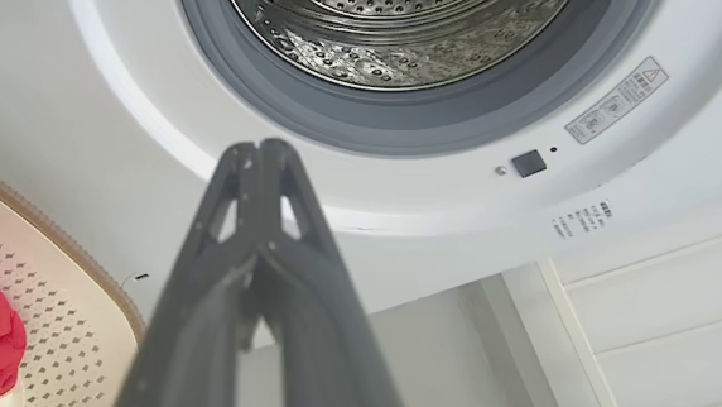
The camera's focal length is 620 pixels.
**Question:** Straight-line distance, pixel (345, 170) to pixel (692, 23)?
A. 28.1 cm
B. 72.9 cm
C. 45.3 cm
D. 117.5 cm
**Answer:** A. 28.1 cm

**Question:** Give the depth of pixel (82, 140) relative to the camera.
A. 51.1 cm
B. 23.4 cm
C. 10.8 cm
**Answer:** A. 51.1 cm

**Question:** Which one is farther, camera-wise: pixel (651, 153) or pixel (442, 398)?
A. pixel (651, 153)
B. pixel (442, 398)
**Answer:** B. pixel (442, 398)

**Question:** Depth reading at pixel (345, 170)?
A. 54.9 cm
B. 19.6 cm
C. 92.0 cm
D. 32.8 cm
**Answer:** A. 54.9 cm

